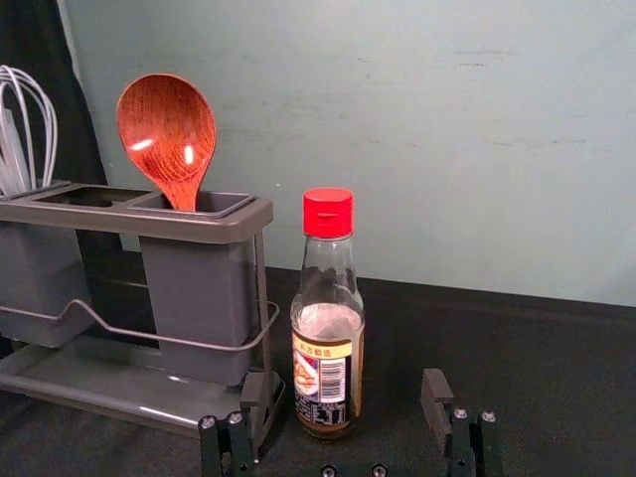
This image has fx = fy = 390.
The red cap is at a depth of 0.21 m.
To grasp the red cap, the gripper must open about 0.03 m.
